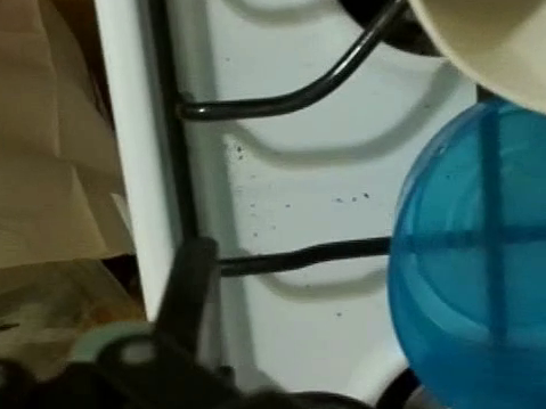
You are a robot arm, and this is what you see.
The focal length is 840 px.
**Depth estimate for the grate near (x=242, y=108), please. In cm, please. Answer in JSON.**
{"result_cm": 29.1}

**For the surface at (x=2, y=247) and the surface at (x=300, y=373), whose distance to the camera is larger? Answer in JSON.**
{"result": "surface at (x=2, y=247)"}

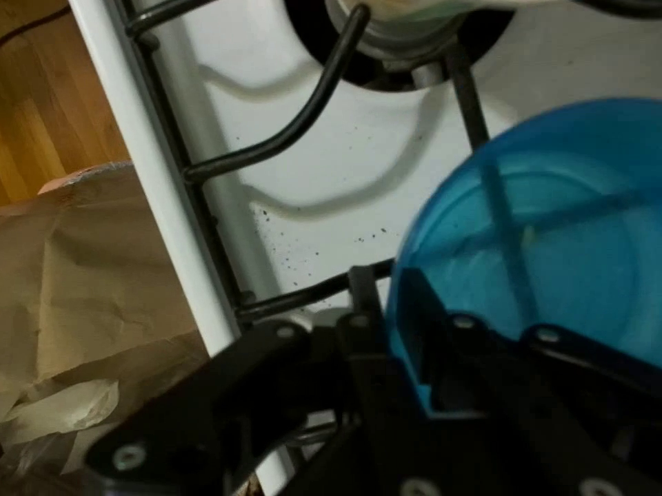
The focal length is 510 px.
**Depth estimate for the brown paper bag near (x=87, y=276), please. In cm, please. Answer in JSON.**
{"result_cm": 38.3}

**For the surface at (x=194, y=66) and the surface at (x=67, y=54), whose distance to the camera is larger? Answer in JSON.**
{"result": "surface at (x=67, y=54)"}

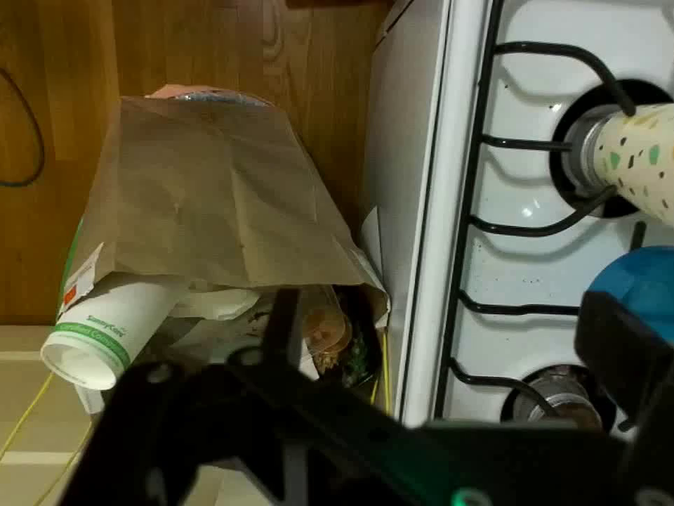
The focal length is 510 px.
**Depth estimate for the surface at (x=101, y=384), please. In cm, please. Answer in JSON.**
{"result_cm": 40.2}

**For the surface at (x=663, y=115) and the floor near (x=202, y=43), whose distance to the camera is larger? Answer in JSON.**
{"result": "floor near (x=202, y=43)"}

